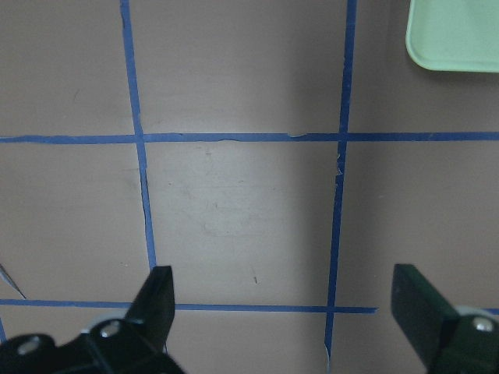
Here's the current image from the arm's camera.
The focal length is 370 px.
The gripper must shift which way to line up with the pale green rectangular tray at (453,34), left or right?
Right.
Advance the TCP 54 cm along its approach direction: would it remain short of the pale green rectangular tray at (453,34)? Return a boolean.
False
